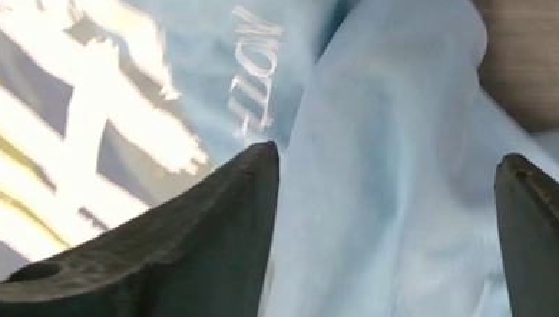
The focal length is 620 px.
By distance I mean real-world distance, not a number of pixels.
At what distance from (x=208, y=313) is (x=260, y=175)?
1.51 inches

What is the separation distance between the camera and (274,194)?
150 millimetres

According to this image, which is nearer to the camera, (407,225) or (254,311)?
(254,311)

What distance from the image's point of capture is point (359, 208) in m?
0.210

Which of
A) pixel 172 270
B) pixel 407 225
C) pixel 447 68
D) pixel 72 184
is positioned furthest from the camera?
pixel 72 184

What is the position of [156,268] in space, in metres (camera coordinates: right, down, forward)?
(-0.014, 0.013, 0.081)

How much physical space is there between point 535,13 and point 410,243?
0.085 metres

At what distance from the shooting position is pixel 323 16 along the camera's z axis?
186 mm

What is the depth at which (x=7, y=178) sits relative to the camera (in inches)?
11.93

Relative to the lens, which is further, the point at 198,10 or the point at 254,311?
the point at 198,10

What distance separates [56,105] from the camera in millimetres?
275

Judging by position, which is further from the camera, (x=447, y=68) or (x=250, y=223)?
(x=447, y=68)

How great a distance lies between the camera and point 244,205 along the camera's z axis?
0.119 m

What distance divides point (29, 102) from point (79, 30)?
1.78 inches

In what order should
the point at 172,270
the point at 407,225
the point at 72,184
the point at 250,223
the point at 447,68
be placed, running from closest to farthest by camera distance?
the point at 172,270 → the point at 250,223 → the point at 447,68 → the point at 407,225 → the point at 72,184

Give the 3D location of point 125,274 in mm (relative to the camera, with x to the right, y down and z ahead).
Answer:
(-17, 13, 79)

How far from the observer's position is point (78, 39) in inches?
10.04

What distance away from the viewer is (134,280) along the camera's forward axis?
7.6 centimetres

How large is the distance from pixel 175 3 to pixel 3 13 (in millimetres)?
100

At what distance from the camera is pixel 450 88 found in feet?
0.570

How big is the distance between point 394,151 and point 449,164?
0.060 feet

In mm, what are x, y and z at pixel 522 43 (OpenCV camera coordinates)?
(81, -38, 195)

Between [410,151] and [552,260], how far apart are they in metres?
0.096
